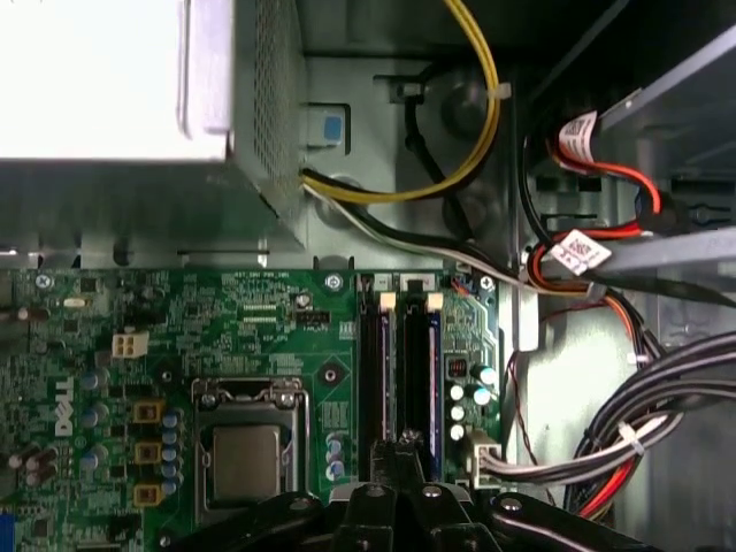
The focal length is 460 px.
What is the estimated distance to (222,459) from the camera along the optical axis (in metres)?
0.205

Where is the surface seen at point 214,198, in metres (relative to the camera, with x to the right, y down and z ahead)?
(-0.034, -0.019, 0.103)

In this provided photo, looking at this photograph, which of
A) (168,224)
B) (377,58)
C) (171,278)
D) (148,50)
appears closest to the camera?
(148,50)

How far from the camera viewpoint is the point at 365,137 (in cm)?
23.1

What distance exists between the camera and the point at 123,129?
0.073 metres

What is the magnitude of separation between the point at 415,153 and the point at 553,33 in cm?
8.0

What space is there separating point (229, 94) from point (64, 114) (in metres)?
0.026

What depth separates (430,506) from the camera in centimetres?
9.8

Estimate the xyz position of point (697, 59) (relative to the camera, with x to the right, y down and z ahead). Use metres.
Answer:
(0.088, -0.059, 0.120)

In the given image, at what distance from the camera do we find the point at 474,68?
0.234m

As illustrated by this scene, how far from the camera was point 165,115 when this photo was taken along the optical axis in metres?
0.073

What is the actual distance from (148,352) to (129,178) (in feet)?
0.487

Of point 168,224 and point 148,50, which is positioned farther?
point 168,224

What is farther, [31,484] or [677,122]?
[31,484]

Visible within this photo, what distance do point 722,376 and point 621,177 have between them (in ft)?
0.248

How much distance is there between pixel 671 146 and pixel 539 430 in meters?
0.144

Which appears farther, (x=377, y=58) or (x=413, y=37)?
(x=377, y=58)

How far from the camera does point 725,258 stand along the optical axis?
0.341ft

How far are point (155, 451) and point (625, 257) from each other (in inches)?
8.01

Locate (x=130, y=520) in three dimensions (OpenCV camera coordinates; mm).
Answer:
(-108, 109, 207)

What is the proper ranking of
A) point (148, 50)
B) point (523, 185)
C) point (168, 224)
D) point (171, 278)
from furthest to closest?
point (171, 278) → point (523, 185) → point (168, 224) → point (148, 50)

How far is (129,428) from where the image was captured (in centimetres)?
20.8

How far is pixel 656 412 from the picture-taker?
16.6 cm
